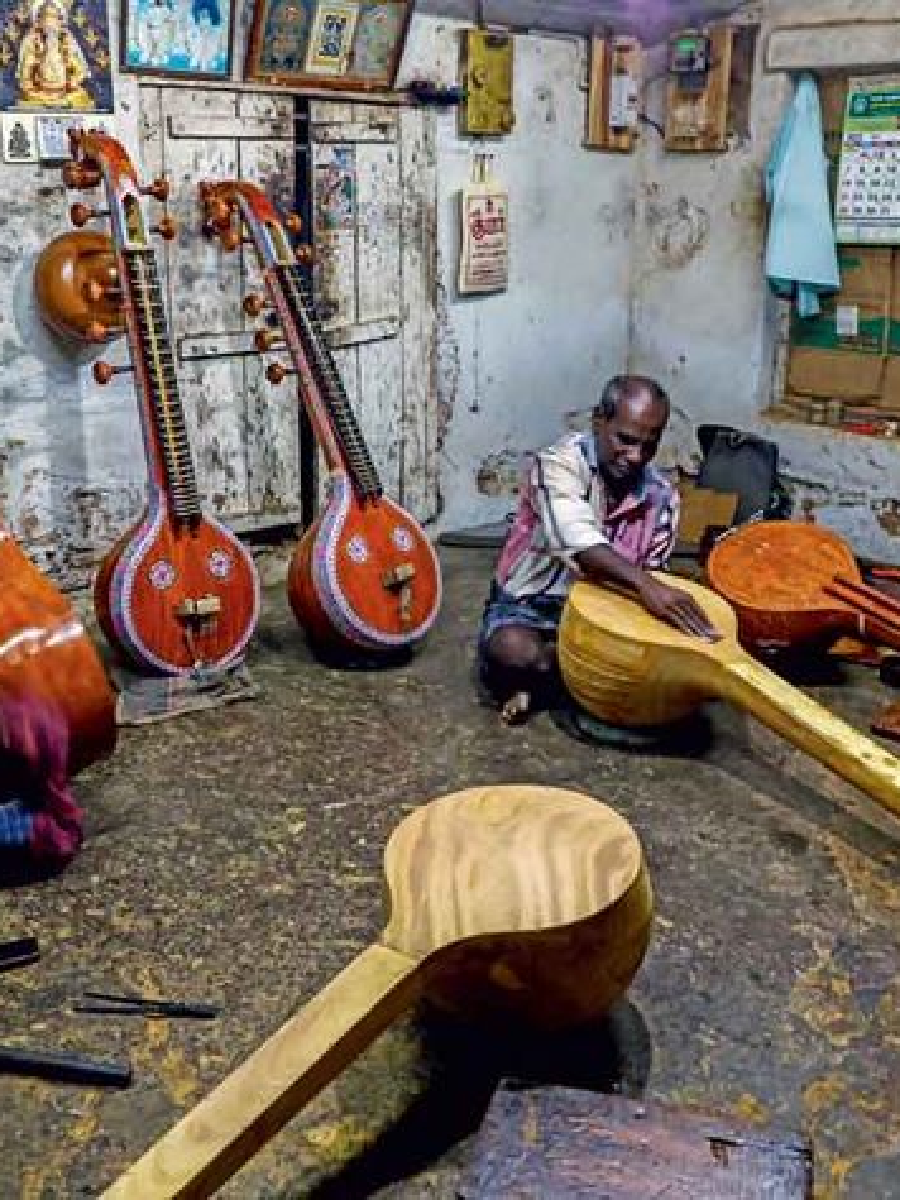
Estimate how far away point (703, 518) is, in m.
5.891
